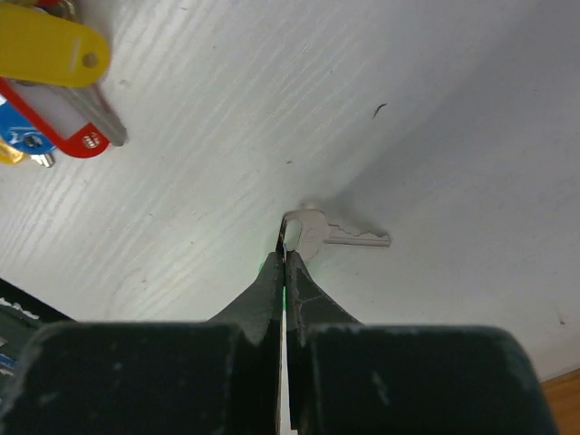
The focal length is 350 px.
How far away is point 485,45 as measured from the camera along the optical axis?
11.3cm

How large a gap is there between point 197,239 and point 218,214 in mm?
20

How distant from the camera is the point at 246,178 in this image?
14.9 cm

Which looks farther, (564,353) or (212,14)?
(564,353)

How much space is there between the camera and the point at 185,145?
0.470 feet

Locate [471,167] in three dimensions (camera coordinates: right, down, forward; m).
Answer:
(0.070, -0.020, 0.135)

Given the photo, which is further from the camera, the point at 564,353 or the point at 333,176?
the point at 564,353

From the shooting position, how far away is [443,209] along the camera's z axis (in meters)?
0.146

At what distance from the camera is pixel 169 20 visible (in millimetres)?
119

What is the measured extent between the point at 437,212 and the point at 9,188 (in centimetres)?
19.5

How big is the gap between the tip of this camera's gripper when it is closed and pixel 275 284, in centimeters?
4.6

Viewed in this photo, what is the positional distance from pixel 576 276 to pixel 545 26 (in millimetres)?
111

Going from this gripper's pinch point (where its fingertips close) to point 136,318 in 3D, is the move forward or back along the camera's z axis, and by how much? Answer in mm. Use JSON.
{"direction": "forward", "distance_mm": 58}

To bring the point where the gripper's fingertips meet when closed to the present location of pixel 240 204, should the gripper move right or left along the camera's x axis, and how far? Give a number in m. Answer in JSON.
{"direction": "left", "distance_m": 0.020}

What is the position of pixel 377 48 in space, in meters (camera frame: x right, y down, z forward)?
(0.029, -0.057, 0.117)

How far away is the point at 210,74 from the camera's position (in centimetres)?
12.7

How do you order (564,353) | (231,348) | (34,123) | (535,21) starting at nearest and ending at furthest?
(231,348) < (535,21) < (34,123) < (564,353)

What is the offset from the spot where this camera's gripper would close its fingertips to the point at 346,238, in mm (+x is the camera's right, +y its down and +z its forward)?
(27, -8, 10)

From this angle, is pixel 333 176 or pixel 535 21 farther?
pixel 333 176

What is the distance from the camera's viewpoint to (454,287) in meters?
0.168

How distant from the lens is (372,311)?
183 millimetres

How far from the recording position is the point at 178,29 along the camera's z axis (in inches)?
4.72

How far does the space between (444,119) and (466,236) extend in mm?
54

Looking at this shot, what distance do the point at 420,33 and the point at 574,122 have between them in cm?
6.4

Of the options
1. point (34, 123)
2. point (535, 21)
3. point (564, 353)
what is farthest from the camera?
point (564, 353)

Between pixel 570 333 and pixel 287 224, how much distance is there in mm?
154

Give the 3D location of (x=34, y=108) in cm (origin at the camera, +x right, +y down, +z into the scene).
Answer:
(-9.3, -4.0, 12.8)
